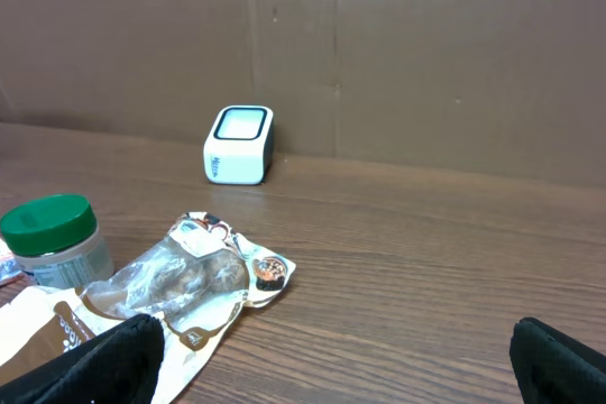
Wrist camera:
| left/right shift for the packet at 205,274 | 4.8 inches to the left |
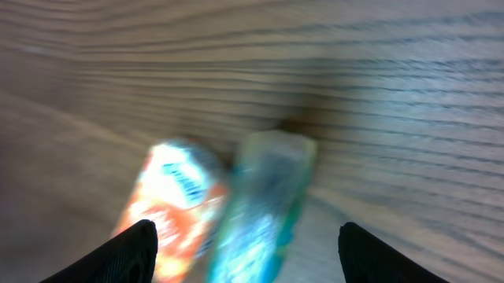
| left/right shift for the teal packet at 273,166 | 0.4 inches to the right |
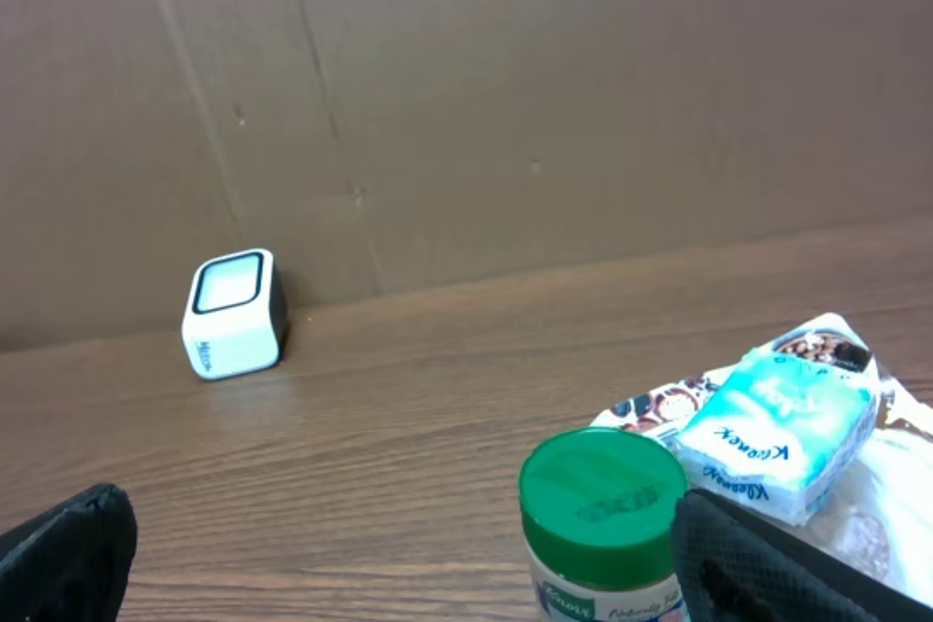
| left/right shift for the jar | 3.0 inches to the right |
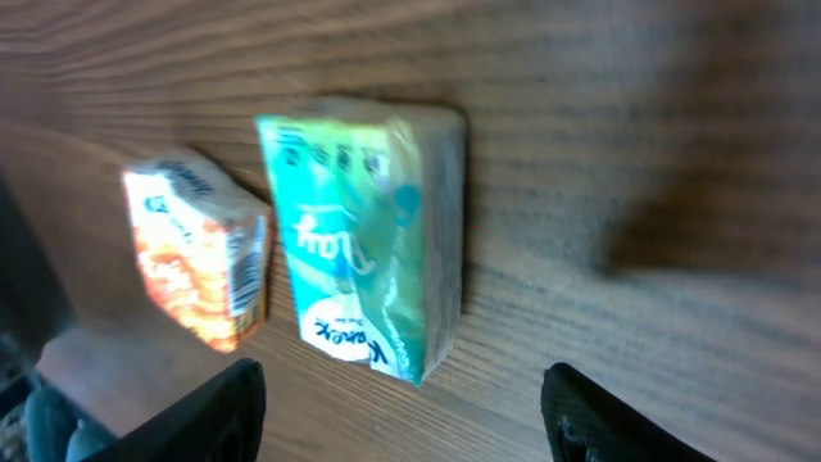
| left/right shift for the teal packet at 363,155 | 0.4 inches to the left |
